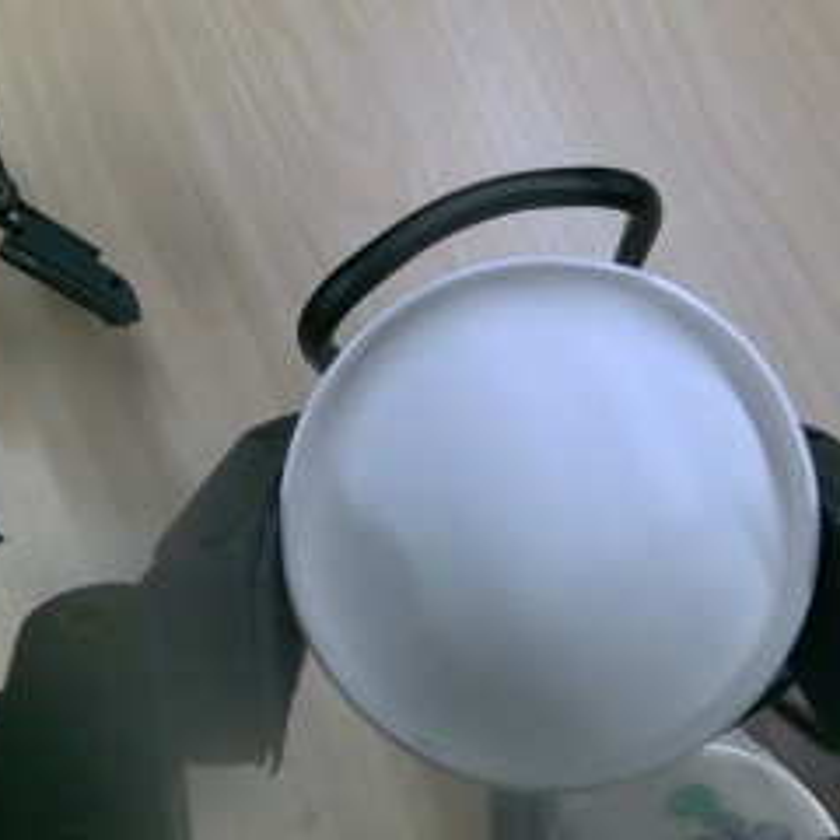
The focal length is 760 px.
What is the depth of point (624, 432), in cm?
7.9
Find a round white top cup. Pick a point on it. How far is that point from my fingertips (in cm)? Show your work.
Where the fingertips would meet: pixel (524, 463), depth ~ 11.2 cm
Round white top cup: pixel (551, 484), depth ~ 7.9 cm
Forward = object depth - fingertip depth = 7.9 - 11.2 = -3.3 cm
Right of the fingertips ~ 0.0 cm
Down from the fingertips ~ 0.0 cm
Distance = sqrt(forward**2 + right**2 + down**2) = sqrt((-3.3)**2 + 0.0**2 + 0.0**2) = 3.3 cm
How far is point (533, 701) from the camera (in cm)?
7.5
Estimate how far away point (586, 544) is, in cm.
7.8
